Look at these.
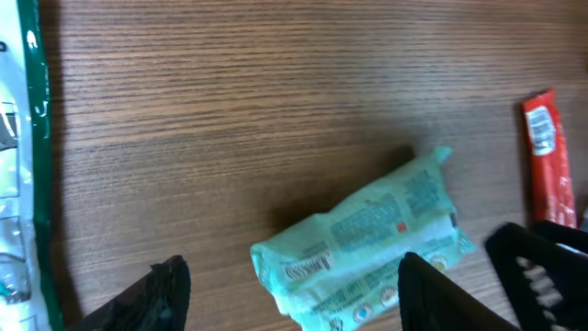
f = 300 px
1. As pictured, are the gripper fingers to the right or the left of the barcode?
left
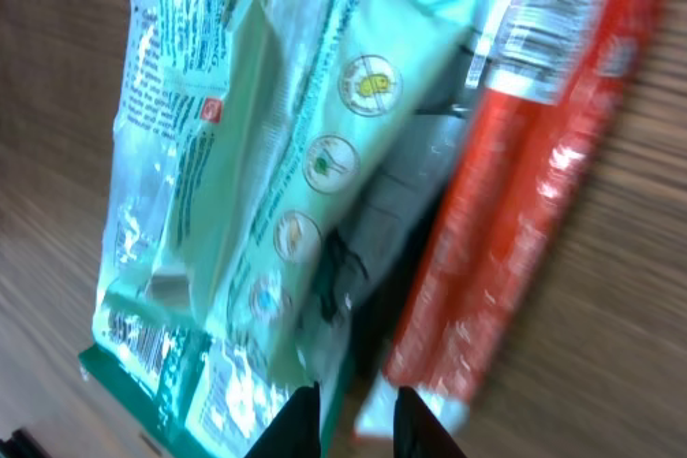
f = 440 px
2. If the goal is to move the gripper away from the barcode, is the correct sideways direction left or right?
left
